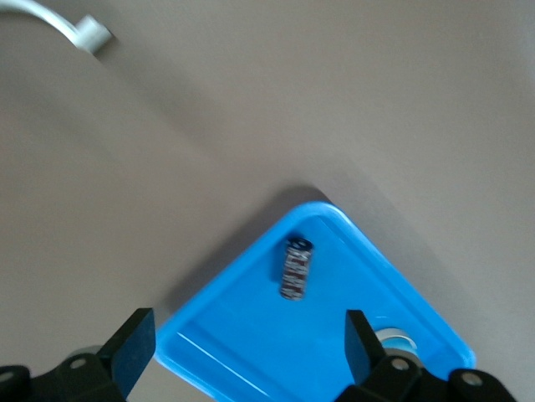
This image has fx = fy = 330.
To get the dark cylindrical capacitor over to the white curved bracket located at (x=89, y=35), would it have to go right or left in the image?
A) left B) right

A) left

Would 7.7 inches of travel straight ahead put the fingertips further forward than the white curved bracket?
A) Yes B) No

A) Yes

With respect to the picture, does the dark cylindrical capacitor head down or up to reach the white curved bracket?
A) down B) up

B) up

